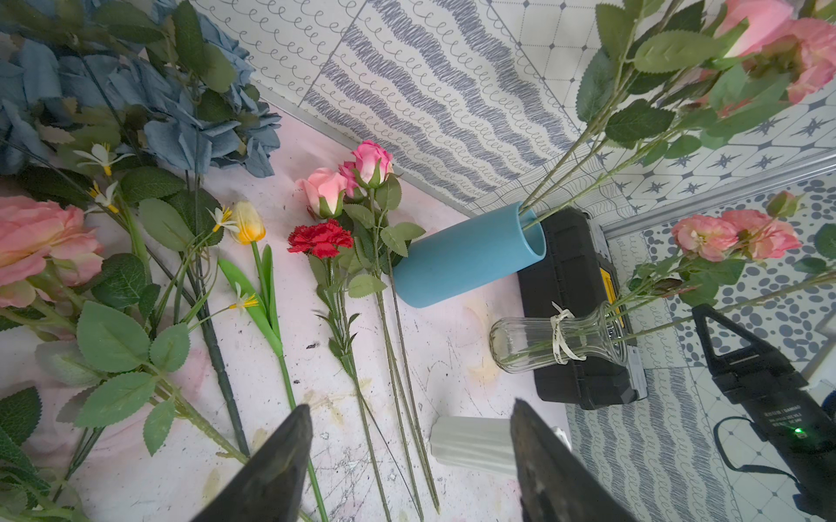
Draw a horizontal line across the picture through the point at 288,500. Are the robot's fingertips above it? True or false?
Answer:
True.
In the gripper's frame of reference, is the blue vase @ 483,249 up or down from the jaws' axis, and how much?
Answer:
It's 6.6 cm down.
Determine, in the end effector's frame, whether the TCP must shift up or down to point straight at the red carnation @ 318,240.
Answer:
Shift down.
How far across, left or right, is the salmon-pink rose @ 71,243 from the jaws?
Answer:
My estimate is 22.6 cm to the left.
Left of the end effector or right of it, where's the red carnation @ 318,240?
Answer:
left
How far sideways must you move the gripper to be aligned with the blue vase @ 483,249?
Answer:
About 8.6 cm to the right, I think.
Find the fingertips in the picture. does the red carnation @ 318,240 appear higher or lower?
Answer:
In the picture, the red carnation @ 318,240 appears higher than the fingertips.
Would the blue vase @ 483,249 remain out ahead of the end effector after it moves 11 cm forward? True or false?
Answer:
true
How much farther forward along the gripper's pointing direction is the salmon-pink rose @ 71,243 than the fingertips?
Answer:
Approximately 11.4 cm.
